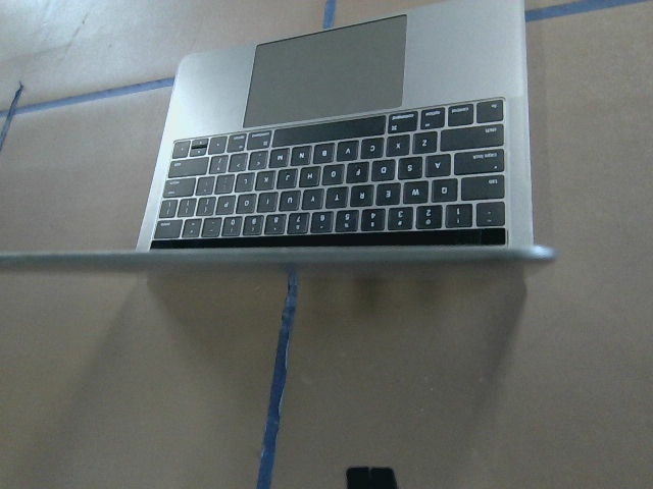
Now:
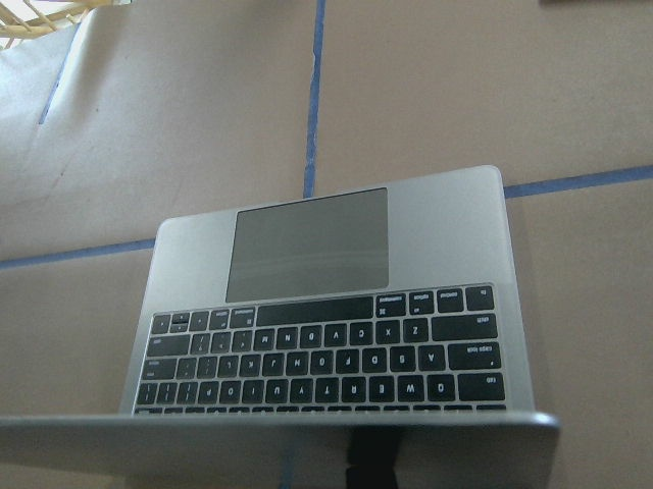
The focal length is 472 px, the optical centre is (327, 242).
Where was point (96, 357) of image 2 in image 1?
[120, 183]
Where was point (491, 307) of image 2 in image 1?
[500, 118]
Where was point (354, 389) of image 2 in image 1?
[362, 195]
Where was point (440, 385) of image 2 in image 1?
[444, 188]
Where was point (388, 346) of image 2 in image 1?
[397, 158]
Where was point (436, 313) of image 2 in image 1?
[445, 126]
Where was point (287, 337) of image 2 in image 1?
[301, 155]
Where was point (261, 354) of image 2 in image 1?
[276, 170]
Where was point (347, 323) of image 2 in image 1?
[359, 140]
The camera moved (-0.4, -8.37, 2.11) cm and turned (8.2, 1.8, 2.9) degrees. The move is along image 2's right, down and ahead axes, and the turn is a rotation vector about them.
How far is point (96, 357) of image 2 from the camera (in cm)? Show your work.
Match in image 1: (120, 183)
Lens distortion: small
Without the rotation = (120, 183) rotated by (-8.2, -1.8, -2.9) degrees = (102, 261)
Disparity in y = 261 − 357 = -96 px
Pixels from centre = 261 − 242 = 19 px
Depth = (focal length × move down − pixels from centre × move ahead) / disparity = (472 × (-8.37) − 19 × 2.11) / (-96) = (-3950.64 − 40.09) / (-96) = -3990.73 / (-96) = 41.6 cm
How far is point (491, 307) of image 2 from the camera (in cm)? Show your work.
Match in image 1: (500, 118)
Lens distortion: small
Without the rotation = (500, 118) rotated by (-8.2, -1.8, -2.9) degrees = (474, 181)
Disparity in y = 181 − 307 = -126 px
Pixels from centre = 181 − 242 = -61 px
Depth = (focal length × move down − pixels from centre × move ahead) / disparity = (472 × (-8.37) − (-61) × 2.11) / (-126) = (-3950.64 − (-128.71)) / (-126) = -3821.93 / (-126) = 30.3 cm
